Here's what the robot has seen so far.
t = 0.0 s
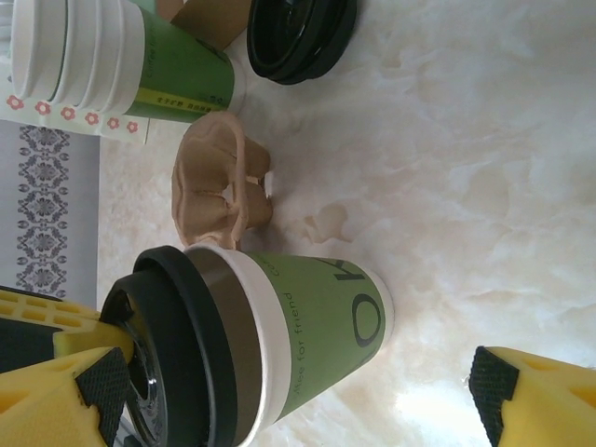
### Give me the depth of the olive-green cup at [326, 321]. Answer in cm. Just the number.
16.4

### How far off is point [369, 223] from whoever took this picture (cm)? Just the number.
23.0

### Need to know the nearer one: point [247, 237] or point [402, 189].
point [402, 189]

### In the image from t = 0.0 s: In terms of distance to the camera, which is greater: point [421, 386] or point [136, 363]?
point [421, 386]

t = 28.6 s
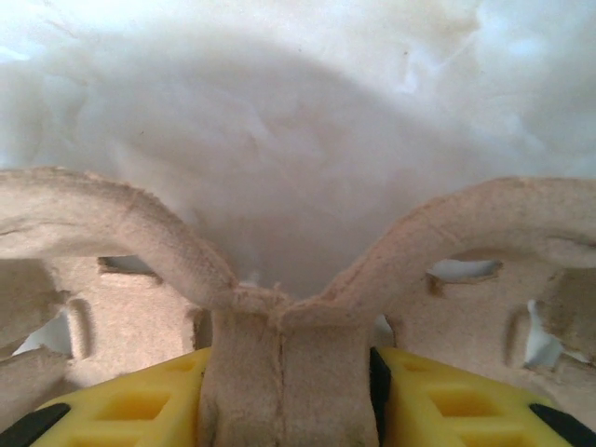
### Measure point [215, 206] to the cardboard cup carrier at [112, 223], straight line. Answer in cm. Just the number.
3.8

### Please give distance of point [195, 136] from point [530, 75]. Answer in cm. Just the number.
8.8

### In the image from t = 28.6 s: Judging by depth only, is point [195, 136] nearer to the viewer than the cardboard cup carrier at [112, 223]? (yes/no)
No

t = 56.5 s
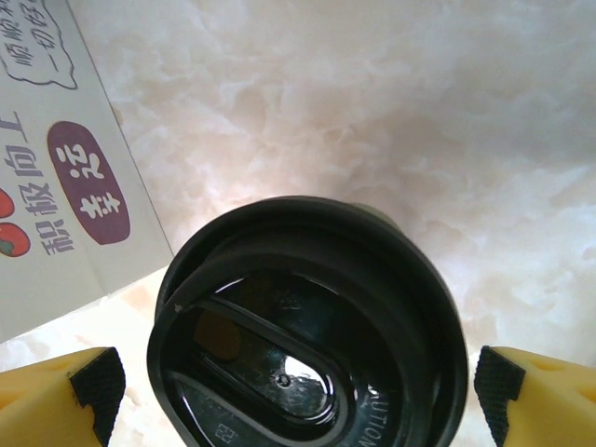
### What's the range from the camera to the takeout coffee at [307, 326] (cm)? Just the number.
9.5

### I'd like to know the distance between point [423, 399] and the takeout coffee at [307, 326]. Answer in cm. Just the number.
3.4

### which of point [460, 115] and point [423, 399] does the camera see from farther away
point [460, 115]

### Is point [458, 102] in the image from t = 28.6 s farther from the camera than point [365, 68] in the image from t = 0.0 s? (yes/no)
No

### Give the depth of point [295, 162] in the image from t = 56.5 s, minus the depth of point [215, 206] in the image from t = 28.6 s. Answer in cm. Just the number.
9.8

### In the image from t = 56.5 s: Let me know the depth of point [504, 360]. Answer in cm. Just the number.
8.1

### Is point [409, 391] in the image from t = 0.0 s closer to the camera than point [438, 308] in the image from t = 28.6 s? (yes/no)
No

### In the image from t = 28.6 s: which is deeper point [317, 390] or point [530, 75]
point [530, 75]

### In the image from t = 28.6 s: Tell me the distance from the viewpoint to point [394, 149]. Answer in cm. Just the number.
9.7

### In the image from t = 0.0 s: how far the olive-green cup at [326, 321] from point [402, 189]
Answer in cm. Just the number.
9.4

